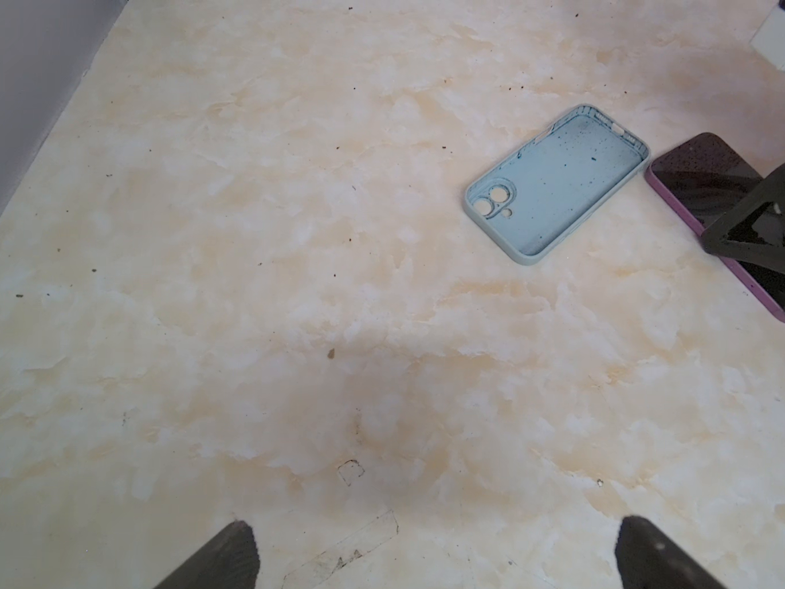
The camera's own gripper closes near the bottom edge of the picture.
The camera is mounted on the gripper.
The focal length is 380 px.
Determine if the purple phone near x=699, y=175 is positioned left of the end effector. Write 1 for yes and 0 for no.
0
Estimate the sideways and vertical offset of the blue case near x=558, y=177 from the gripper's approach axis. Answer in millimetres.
right by 101 mm and up by 51 mm
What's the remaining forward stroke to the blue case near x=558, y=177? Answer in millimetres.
255 mm
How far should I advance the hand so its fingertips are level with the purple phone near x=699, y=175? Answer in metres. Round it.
0.25 m
